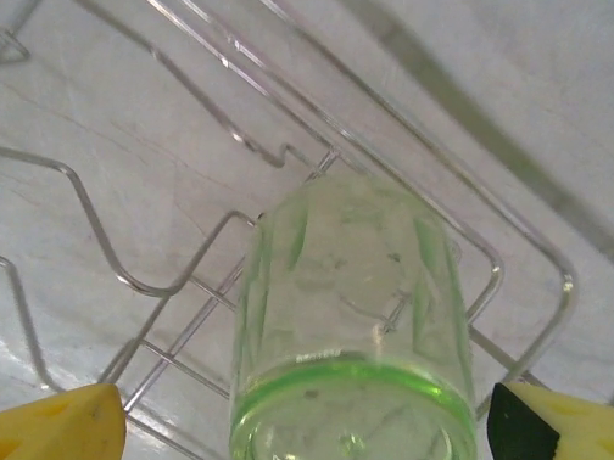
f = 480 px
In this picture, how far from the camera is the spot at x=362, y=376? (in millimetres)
96

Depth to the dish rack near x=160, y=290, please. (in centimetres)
20.1

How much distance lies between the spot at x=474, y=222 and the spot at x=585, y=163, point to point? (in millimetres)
55

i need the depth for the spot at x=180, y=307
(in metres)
0.204

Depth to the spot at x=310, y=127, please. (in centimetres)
19.5

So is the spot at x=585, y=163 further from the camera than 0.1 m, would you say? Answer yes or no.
Yes

